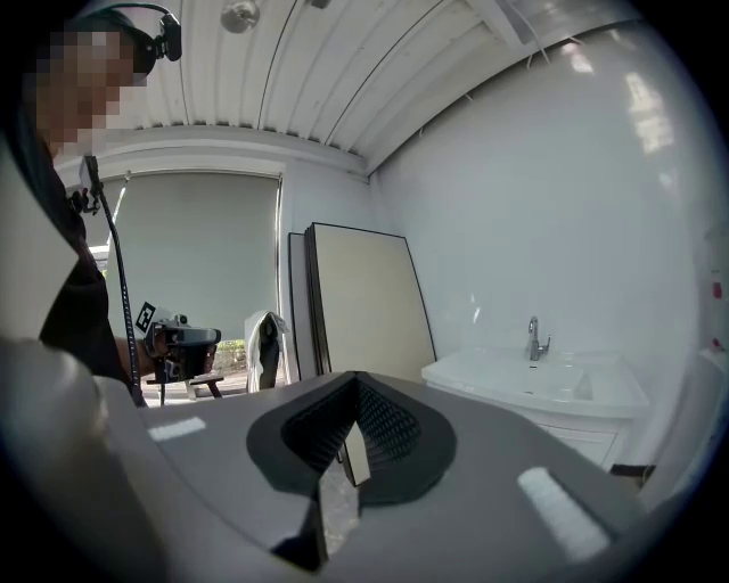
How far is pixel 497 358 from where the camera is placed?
2.899 feet

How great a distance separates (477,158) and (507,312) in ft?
3.715

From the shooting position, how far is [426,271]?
145.7cm

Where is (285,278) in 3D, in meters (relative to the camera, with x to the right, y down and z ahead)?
(-0.674, -0.069, 1.423)

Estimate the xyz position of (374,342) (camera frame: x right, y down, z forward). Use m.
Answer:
(0.077, 0.376, 1.118)

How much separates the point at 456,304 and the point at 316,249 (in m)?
1.110

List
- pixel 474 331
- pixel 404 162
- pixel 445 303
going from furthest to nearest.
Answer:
pixel 404 162 → pixel 445 303 → pixel 474 331

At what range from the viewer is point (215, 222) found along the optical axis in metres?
1.247

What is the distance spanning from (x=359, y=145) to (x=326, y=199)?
31.95 inches

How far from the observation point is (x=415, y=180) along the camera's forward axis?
58.95 inches

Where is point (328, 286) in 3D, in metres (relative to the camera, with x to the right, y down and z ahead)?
(-0.218, 0.000, 1.084)

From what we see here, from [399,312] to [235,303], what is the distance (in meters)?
1.392

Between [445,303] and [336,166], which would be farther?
[336,166]

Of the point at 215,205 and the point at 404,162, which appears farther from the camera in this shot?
the point at 404,162

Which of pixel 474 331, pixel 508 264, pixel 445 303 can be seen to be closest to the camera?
pixel 508 264

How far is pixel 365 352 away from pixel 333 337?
23.5 cm

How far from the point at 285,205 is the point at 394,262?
3.782 feet

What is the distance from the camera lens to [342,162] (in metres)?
1.745

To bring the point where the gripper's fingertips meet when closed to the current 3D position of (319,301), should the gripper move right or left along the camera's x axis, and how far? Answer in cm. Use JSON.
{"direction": "left", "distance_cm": 26.2}

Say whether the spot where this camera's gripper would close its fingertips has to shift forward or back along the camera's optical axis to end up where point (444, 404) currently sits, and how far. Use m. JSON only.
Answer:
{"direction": "back", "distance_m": 0.042}

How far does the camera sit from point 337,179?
1802 millimetres

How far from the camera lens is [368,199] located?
1.987 metres

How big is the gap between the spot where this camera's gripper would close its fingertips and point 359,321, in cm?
102.1

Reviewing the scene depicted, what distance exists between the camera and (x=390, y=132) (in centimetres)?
145.5

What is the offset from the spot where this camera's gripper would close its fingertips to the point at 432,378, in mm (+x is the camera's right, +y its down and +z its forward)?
(378, 440, 707)

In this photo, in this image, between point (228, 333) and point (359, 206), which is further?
point (359, 206)

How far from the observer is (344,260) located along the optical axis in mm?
1205
